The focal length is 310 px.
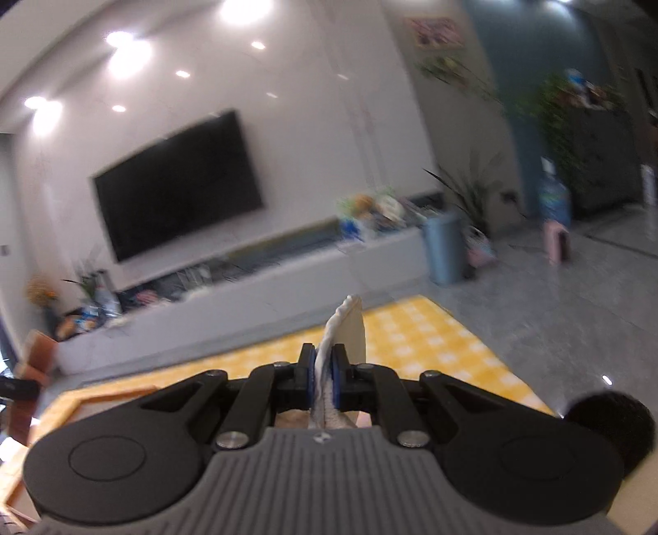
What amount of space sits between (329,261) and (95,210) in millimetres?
1755

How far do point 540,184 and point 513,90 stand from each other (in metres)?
0.776

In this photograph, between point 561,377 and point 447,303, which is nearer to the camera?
point 561,377

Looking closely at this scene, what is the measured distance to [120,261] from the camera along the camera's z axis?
1.801m

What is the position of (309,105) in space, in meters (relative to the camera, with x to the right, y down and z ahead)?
(-0.096, -1.075, 1.721)

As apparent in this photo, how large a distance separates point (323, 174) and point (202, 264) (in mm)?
968

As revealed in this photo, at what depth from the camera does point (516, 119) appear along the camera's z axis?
5.920ft

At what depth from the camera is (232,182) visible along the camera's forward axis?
5.667ft

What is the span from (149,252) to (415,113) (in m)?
2.041

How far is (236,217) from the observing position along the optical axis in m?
1.792

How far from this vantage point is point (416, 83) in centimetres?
173.8

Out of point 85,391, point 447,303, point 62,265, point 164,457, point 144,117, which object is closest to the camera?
point 164,457

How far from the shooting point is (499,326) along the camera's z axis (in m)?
1.101

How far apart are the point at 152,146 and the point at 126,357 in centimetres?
145.8

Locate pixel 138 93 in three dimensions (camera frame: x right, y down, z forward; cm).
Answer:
(-130.6, -128.0, 157.7)

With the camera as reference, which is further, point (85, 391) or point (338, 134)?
point (338, 134)

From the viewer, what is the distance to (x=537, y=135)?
6.046 ft

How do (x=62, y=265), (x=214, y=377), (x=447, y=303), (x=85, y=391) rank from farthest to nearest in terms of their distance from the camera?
(x=62, y=265)
(x=447, y=303)
(x=85, y=391)
(x=214, y=377)

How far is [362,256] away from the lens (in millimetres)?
1755

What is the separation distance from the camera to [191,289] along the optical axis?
191.3cm

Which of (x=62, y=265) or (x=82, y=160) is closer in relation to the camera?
(x=82, y=160)

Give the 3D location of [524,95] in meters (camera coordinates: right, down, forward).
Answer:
(1.553, -1.413, 1.713)

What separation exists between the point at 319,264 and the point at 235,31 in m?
1.707
